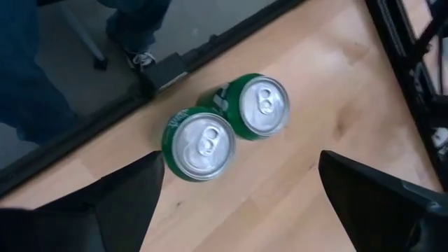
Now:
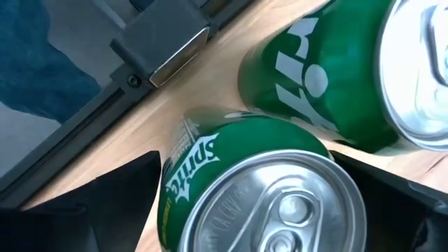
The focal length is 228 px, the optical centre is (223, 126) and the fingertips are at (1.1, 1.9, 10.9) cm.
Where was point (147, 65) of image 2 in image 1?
[156, 84]
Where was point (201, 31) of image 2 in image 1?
[183, 73]
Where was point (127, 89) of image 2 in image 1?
[135, 97]
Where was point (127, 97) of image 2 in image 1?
[133, 102]
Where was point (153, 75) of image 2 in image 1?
[159, 90]
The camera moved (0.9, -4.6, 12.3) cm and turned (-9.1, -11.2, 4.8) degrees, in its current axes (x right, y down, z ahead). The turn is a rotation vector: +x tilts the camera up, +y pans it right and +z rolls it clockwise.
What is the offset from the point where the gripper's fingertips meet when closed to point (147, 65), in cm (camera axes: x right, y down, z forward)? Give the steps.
Same point in image 1: (156, 84)
Lens distortion: small
Without the rotation = (156, 84) rotated by (9.1, 11.2, -4.8) degrees = (196, 52)
Shift in x = 196 - 147 = 49 px
Pixels from centre = 196 - 223 = -27 px
Depth = (focal length * move right - pixels from centre * move ahead) / shift = (228 * 0.9 - (-27) * 12.3) / 49 = (205.2 - (-332.1)) / 49 = 537.3 / 49 = 11.0 cm
Right of the camera = (x - centre x) * depth / focal length = (147 - 223) * 11.0 / 228 = -3.7 cm
Down from the camera = (y - centre y) * depth / focal length = (65 - 126) * 11.0 / 228 = -2.9 cm
From the fingertips = (right, down, depth) - fingertips = (-3.7, -2.9, 11.0) - (1.1, 1.9, 10.9) = (-4.8, -4.8, 0.1) cm
Would closing now pinch that exact spot? no
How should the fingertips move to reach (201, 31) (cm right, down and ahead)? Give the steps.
Same point in image 1: (183, 73)
Lens distortion: small
Without the rotation = (183, 73) rotated by (9.1, 11.2, -4.8) degrees = (221, 36)
Shift in x = 221 - 201 = 20 px
Pixels from centre = 221 - 223 = -2 px
Depth = (focal length * move right - pixels from centre * move ahead) / shift = (228 * 0.9 - (-2) * 12.3) / 20 = (205.2 - (-24.6)) / 20 = 229.8 / 20 = 11.5 cm
Right of the camera = (x - centre x) * depth / focal length = (201 - 223) * 11.5 / 228 = -1.1 cm
Down from the camera = (y - centre y) * depth / focal length = (31 - 126) * 11.5 / 228 = -4.8 cm
From the fingertips = (right, down, depth) - fingertips = (-1.1, -4.8, 11.5) - (1.1, 1.9, 10.9) = (-2.2, -6.7, 0.6) cm
Would closing now pinch that exact spot? no
